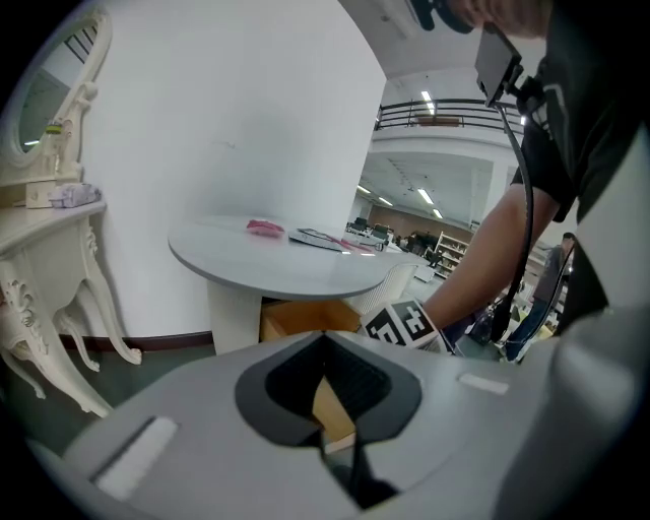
> Tell me if the point at (450, 209) is beyond 300cm from the camera.
A: No
B: Yes
B
> the camera and the point at (420, 132) less than 76cm apart?
A: Yes
B: No
B
> Judging by depth only, is the point at (190, 326) nearer to the viewer than the point at (217, 240)?
A: No
B: Yes
A
> Distance of the point at (345, 219) from camera < 50cm?
A: No
B: Yes
A
